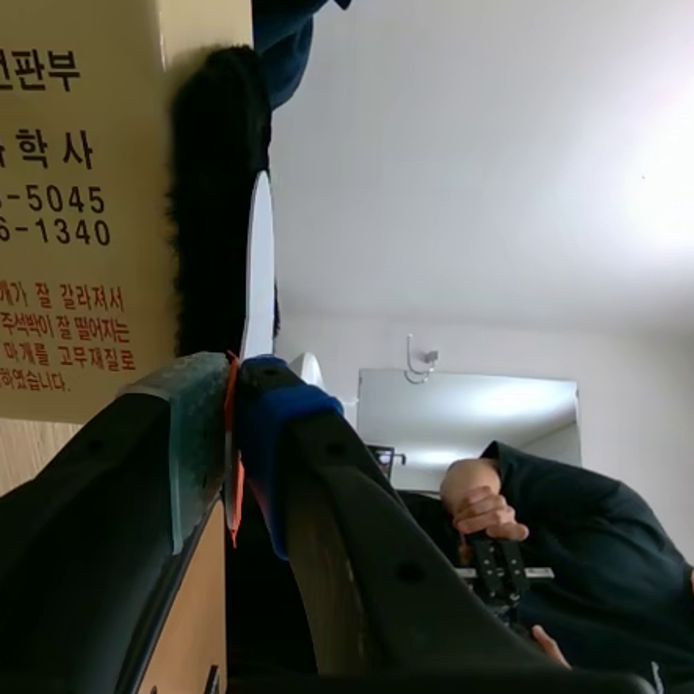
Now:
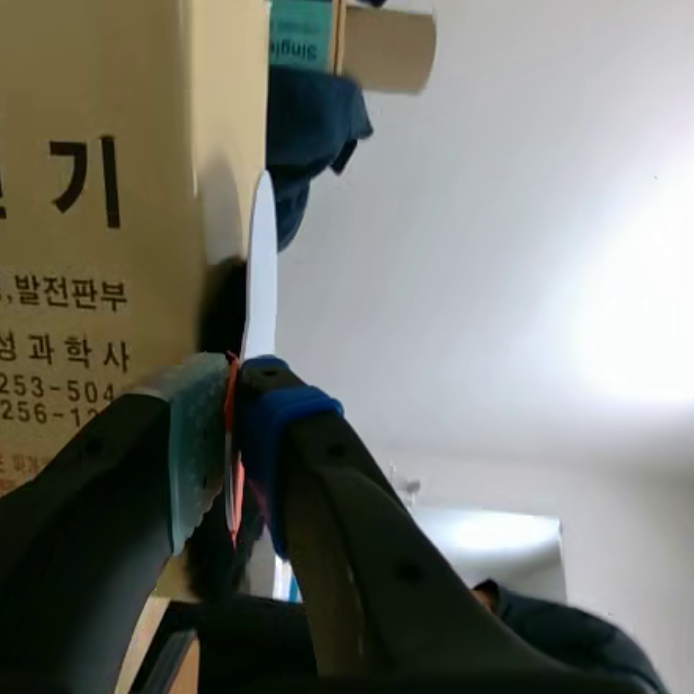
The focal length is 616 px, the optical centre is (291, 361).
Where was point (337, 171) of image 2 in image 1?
[342, 5]
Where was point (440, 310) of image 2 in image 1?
[458, 171]
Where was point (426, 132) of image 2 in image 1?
out of view
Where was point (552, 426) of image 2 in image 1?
[571, 290]
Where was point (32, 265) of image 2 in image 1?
out of view
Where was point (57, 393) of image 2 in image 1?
[16, 203]
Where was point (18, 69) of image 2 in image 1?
out of view
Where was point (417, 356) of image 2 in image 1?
[433, 221]
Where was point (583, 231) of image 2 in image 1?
[616, 71]
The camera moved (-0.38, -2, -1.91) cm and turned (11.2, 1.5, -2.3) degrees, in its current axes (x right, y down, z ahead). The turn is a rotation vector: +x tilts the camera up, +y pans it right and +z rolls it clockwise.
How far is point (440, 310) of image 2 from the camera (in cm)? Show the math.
In image 1: (458, 171)
Lens distortion: small
Without the rotation = (458, 171) rotated by (-11.2, -1.5, 2.3) degrees = (440, 304)
Parallax in y = 304 - 310 = -6 px, too small to triangulate
Depth by eye: about 168.9 cm
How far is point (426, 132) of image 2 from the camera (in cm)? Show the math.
In image 1: out of view, so can't triangulate
Depth by eye: about 118.0 cm
